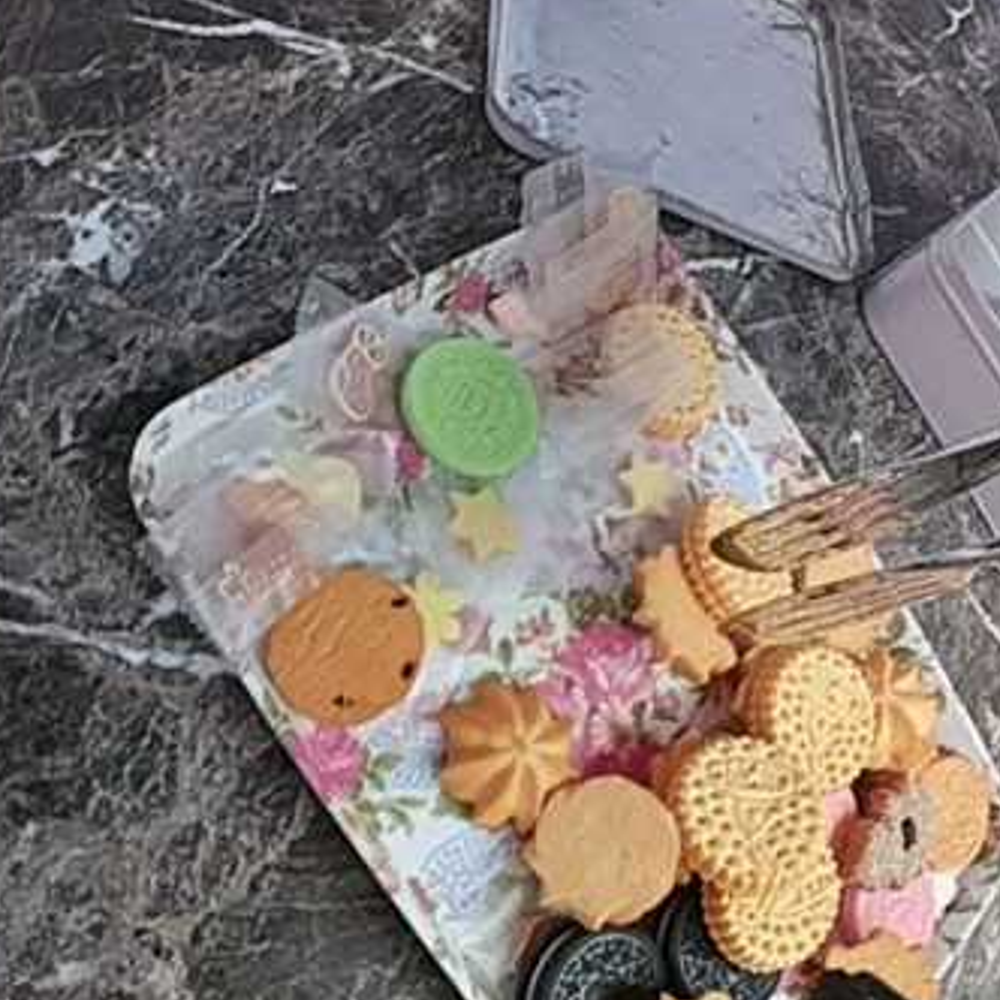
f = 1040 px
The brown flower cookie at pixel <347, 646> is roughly 43 mm across.
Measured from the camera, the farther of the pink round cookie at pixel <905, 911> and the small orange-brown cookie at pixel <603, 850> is the pink round cookie.
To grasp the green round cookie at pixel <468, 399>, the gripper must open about 44 mm.
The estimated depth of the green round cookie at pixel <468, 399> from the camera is 307 mm.
